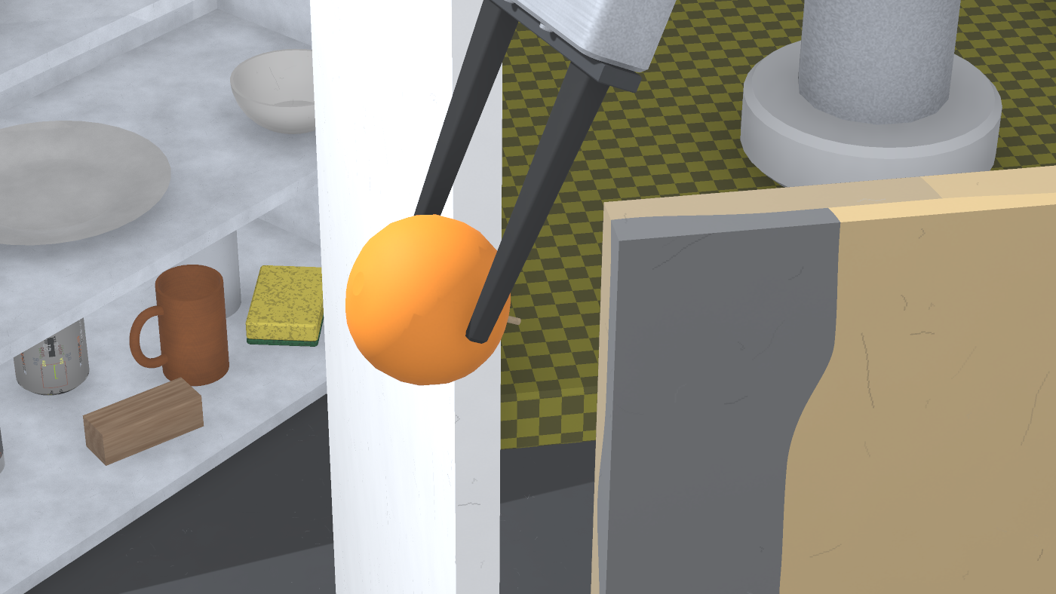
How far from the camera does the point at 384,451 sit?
137.8cm

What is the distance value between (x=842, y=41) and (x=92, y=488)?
122.2 cm

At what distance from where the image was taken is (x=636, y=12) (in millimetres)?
760

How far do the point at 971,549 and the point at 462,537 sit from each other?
391mm

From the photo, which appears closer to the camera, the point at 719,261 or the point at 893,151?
the point at 719,261

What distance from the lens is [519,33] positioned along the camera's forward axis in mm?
1318

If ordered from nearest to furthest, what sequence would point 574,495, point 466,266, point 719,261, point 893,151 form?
1. point 719,261
2. point 466,266
3. point 893,151
4. point 574,495

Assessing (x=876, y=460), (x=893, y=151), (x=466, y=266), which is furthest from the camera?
(x=893, y=151)

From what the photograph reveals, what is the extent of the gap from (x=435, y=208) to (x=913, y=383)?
0.823 feet

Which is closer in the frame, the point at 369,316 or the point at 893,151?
the point at 369,316

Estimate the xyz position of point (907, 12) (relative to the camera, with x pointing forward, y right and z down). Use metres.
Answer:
(1.130, 0.182, -0.137)

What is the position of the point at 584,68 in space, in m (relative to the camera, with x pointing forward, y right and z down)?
(0.770, 0.018, -0.075)

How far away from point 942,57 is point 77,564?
3.925ft

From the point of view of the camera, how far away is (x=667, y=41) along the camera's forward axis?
4.306ft

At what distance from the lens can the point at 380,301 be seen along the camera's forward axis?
81.1 centimetres

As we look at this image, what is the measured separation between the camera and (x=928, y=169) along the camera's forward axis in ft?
3.768

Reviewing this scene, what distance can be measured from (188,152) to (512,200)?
3.659ft

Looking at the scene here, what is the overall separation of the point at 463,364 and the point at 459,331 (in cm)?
1.5

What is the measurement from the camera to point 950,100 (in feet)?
3.883

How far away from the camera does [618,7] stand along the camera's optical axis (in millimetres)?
757

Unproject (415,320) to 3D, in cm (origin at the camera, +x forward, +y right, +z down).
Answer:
(80.7, -3.8, 0.8)

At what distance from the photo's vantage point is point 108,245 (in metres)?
2.091
